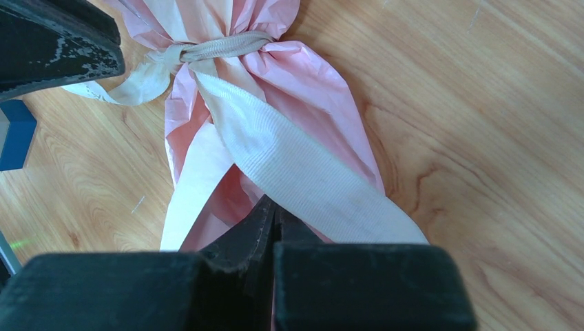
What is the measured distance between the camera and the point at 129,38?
0.199 metres

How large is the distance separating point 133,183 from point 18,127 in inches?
5.63

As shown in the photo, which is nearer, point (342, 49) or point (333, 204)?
point (333, 204)

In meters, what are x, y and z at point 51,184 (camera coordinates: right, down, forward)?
(-0.223, 0.019, 0.275)

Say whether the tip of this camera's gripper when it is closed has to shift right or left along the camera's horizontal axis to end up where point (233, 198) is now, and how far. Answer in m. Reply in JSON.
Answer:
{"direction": "left", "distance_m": 0.021}

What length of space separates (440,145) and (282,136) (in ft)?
0.235

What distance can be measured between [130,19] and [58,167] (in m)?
0.199

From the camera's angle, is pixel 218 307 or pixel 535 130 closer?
pixel 218 307

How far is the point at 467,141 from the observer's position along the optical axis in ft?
0.395

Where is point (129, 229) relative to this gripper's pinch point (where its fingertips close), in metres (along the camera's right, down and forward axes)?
(-0.119, 0.034, 0.082)

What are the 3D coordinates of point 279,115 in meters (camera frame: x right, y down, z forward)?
(-0.003, -0.016, 0.099)

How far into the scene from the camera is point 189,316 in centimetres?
3.4

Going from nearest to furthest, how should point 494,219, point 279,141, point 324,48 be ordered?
point 279,141, point 494,219, point 324,48

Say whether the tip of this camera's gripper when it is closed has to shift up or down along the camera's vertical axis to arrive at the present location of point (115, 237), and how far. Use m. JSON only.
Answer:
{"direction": "down", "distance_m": 0.043}

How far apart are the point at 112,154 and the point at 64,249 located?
5.22 inches

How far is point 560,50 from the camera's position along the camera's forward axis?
0.104m

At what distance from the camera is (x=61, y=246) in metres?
0.284

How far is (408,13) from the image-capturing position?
12.3 centimetres

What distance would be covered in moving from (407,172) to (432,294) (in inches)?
4.30

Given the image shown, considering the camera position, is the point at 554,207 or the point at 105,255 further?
the point at 554,207

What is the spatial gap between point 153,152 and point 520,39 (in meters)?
0.208

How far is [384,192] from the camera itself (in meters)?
0.138

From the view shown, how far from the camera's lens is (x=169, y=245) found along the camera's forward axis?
121 mm

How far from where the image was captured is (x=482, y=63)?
11.4cm

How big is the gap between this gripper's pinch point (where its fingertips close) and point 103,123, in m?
0.165

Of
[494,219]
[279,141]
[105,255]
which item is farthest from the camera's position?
[494,219]

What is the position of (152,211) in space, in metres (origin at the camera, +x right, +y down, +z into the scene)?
(-0.100, 0.035, 0.216)
